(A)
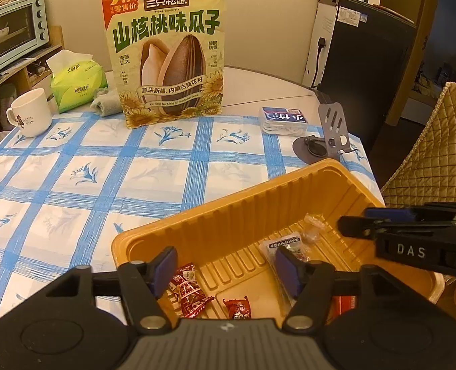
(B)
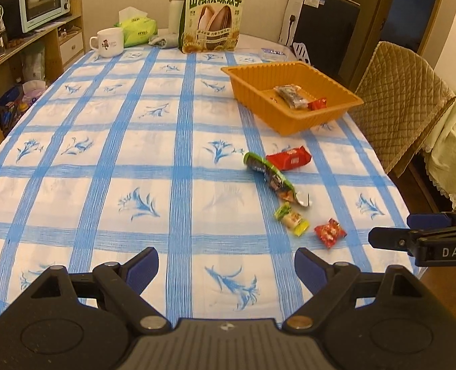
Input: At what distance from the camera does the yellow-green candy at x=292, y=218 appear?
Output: 32.2 cm
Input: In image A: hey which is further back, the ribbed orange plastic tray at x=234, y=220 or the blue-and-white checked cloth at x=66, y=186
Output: The blue-and-white checked cloth
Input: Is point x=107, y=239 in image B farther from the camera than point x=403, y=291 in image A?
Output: Yep
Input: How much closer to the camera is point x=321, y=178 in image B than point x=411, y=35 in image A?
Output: 15.4 cm
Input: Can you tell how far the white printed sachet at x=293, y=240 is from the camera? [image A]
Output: 26.4 cm
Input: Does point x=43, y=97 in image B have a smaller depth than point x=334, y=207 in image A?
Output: Nope
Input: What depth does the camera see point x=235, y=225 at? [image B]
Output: 31.5 cm
